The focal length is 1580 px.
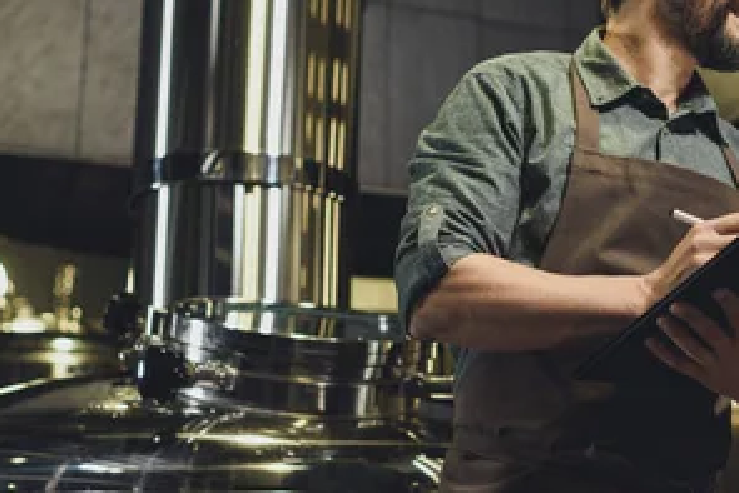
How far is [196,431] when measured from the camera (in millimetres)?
3170

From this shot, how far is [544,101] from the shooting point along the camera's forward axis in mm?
1829

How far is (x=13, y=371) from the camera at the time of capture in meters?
5.06

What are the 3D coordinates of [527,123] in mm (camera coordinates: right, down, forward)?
(182, -142, 1821)

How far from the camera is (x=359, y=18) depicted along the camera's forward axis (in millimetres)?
4682

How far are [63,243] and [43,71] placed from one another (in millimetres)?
1849

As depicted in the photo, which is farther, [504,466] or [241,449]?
[241,449]

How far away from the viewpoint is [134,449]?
3090 mm

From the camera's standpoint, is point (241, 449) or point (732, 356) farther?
point (241, 449)

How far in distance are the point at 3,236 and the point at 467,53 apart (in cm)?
259

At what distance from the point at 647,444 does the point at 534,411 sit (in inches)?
4.9

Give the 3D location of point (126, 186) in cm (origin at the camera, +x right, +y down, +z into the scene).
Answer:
(-98, -24, 651)

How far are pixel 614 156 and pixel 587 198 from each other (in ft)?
0.22

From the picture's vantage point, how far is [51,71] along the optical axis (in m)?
6.03

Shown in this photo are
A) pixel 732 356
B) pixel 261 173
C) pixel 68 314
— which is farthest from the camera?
pixel 68 314

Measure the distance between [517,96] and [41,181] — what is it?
15.8ft

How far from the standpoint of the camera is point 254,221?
13.9ft

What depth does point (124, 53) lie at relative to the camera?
6095mm

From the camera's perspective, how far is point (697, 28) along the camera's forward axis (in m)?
1.92

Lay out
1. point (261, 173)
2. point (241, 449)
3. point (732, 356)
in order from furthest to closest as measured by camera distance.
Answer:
point (261, 173) > point (241, 449) > point (732, 356)

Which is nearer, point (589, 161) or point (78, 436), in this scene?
point (589, 161)

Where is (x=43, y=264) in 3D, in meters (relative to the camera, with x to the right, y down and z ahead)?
(-1.58, 0.09, 7.88)

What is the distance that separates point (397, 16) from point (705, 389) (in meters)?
4.88
